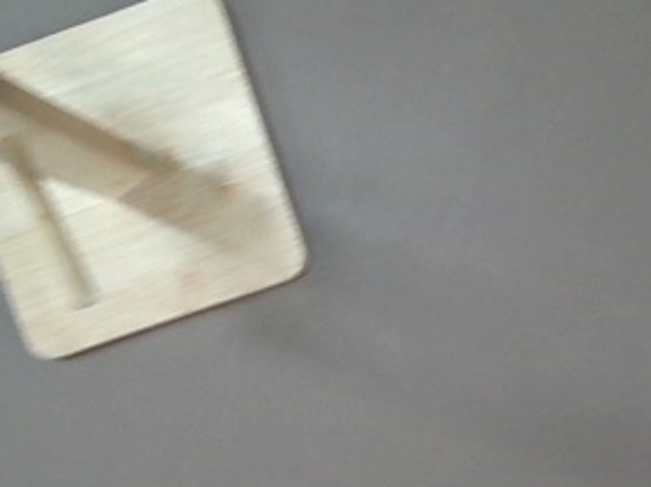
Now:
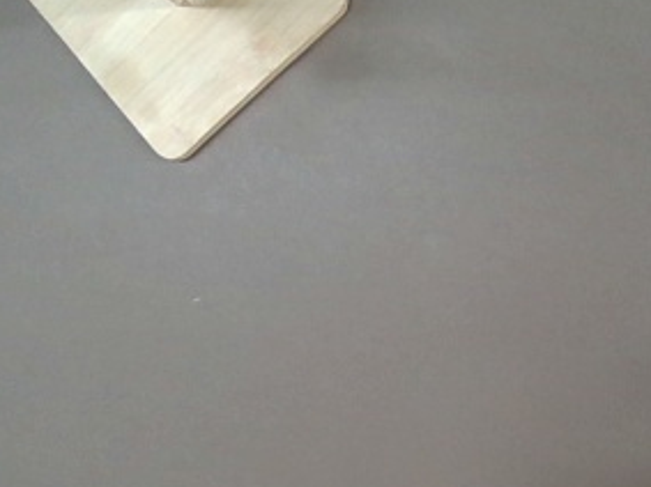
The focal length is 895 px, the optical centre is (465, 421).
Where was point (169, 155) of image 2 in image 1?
[42, 352]
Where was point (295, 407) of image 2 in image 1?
out of view
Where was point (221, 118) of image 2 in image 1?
[116, 335]
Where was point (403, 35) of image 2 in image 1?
[351, 325]
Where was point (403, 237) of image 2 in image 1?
out of view
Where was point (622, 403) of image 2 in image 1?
out of view
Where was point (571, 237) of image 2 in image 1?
out of view
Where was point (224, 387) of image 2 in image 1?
out of view
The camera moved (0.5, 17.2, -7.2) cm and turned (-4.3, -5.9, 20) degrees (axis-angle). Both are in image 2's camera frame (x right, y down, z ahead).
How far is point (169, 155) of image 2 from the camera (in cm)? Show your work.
Match in image 1: (42, 352)
Lens distortion: small
With the camera's turn undone = (42, 352) rotated by (4.3, 5.9, -20) degrees = (138, 418)
Shift in y = 418 − 155 = 263 px
Pixels from centre = 418 − 421 = -3 px
Depth = (focal length × move down − pixels from centre × move ahead) ÷ shift = (895 × 17.2 − (-3) × (-7.2)) ÷ 263 = (15394 − 21.6) ÷ 263 = 15372.4 ÷ 263 = 58.5 cm
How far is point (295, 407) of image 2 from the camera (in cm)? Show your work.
Match in image 1: out of view, so can't triangulate
Estimated depth ≈ 61.7 cm
